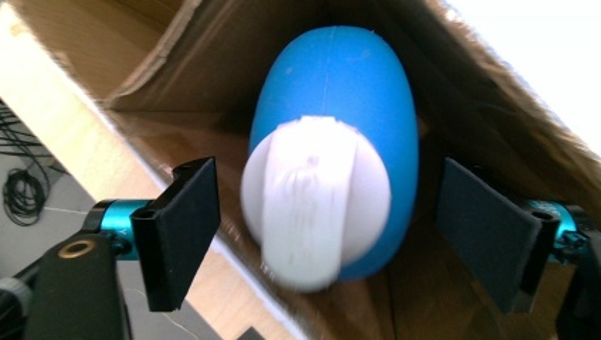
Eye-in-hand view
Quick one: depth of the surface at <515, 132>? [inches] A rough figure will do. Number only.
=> 4
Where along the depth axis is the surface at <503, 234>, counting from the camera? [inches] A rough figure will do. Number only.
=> 3
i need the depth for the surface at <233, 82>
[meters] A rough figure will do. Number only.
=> 0.16
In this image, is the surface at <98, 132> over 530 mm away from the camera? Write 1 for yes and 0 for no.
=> 0
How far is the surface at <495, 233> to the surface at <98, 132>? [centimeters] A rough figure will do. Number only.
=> 37
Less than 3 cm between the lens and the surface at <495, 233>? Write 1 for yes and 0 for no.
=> 0
